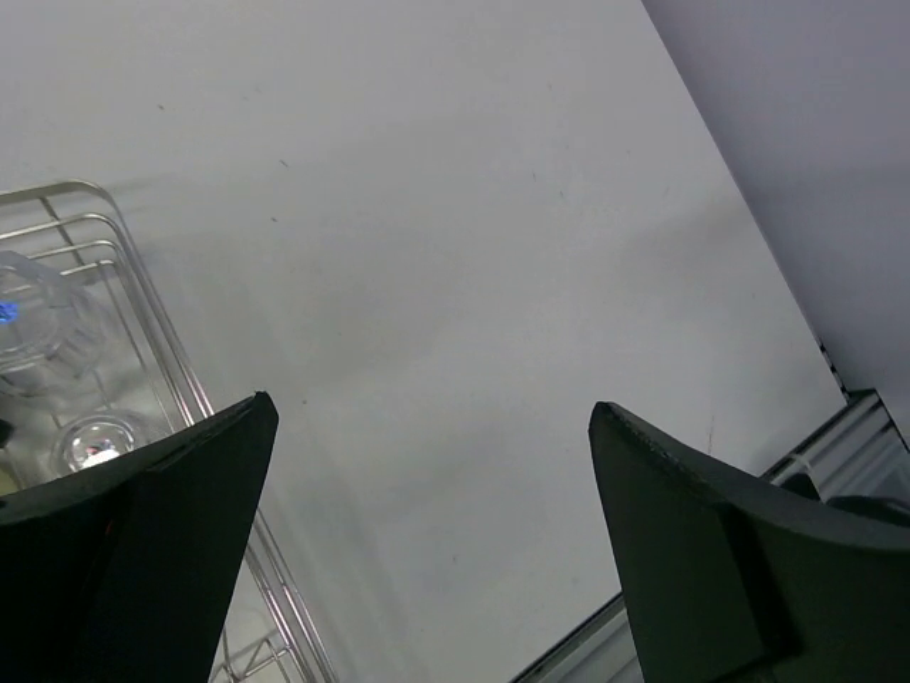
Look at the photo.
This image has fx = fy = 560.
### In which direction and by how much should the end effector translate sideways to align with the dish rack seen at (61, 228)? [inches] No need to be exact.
left by 11

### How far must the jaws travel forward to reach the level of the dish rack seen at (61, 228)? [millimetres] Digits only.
240

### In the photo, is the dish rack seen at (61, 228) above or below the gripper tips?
above

